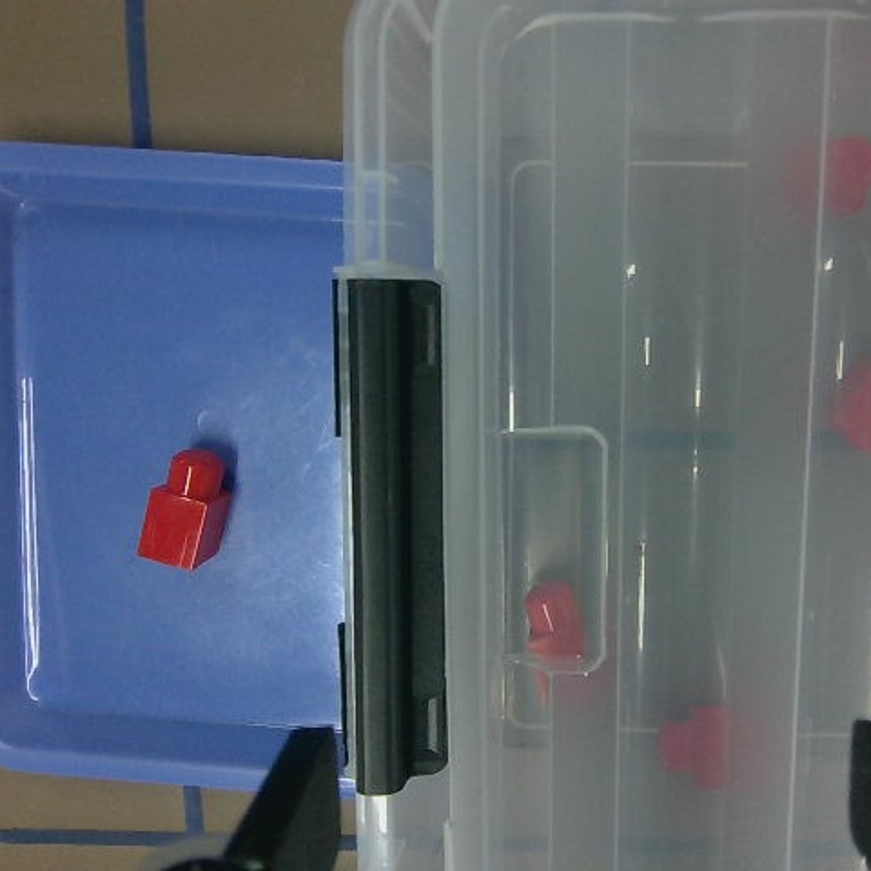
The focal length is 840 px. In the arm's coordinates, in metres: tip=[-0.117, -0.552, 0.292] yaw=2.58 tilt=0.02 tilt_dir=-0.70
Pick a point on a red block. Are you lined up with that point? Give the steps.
Red block: at (185, 516)
Going straight down, the gripper lands at: (564, 487)
Error right in the picture ≈ -0.193 m
Error up in the picture ≈ -0.007 m
Picture right, in the arm's axes = (cos(yaw), sin(yaw)) = (cos(2.58), sin(2.58)) = (-0.846, 0.533)
Picture up, in the arm's axes = (-sin(yaw), cos(yaw)) = (-0.533, -0.846)
Move = error right × picture right + error up × picture up = -0.193 × (-0.846, 0.533) + (-0.007) × (-0.533, -0.846) = (0.167, -0.097) m
New position = tip + move = (-0.117, -0.552) + (0.167, -0.097) = (0.050, -0.649) m
Distance to move = √(0.167² + (-0.097)²) = 0.193 m
Lined up (within 0.02 m)? 0.193 ≥ 0.02, so no
